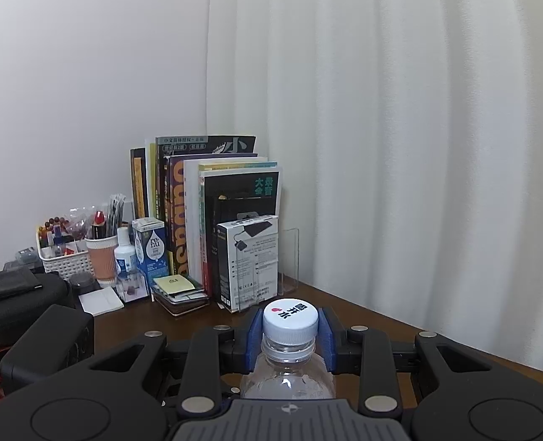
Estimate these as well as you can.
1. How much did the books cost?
Can't tell from the photo
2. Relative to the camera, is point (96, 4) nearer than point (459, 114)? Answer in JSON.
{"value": false}
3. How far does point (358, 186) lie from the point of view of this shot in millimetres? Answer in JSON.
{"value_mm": 536}
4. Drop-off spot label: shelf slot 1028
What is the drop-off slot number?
1028
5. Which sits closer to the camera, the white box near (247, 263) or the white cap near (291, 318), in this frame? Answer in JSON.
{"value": "white cap"}
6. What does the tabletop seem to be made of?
Brown wood
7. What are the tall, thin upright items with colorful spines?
Books
